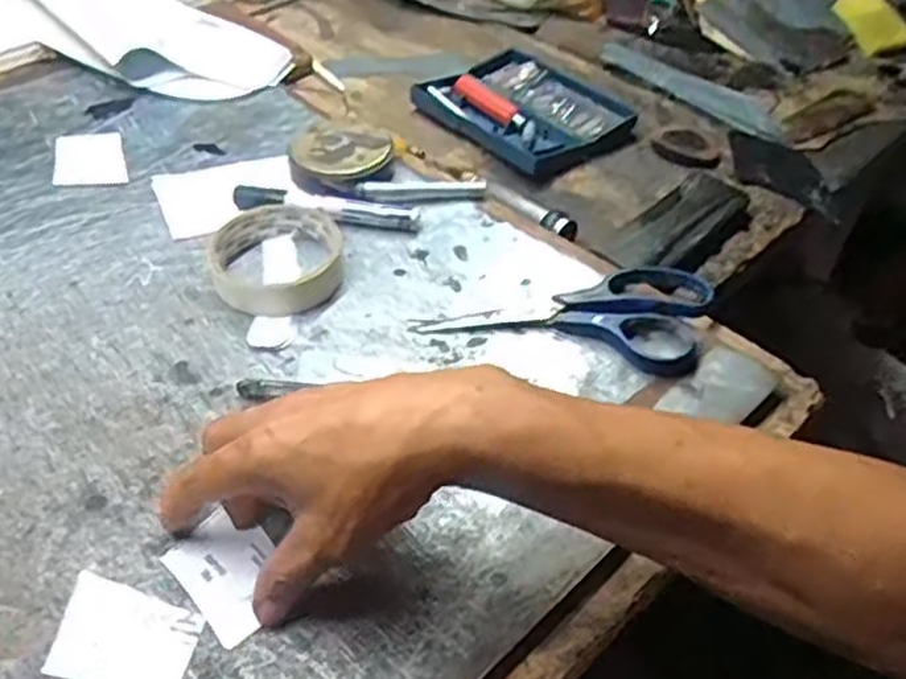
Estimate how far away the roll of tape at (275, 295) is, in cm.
54.4
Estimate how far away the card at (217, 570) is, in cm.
39.6
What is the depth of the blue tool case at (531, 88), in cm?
73.5
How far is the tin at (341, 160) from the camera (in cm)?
61.9
